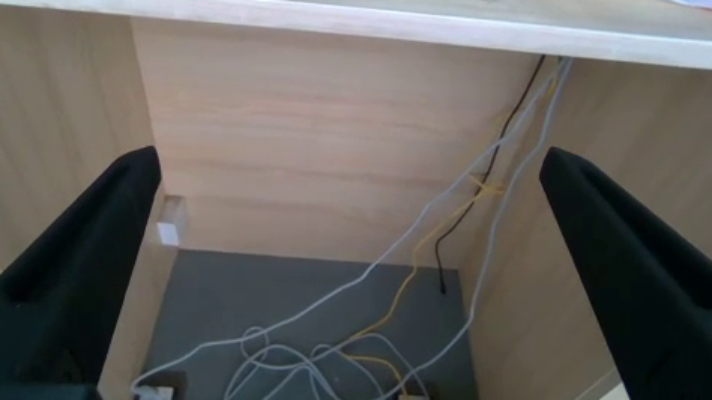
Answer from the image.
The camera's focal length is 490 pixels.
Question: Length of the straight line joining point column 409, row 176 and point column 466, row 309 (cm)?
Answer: 37.3

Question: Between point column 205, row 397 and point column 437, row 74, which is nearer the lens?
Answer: point column 437, row 74

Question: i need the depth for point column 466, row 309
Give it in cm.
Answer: 121.2

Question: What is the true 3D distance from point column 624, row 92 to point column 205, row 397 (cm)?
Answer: 94.9

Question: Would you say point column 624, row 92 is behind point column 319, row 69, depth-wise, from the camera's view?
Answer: No.

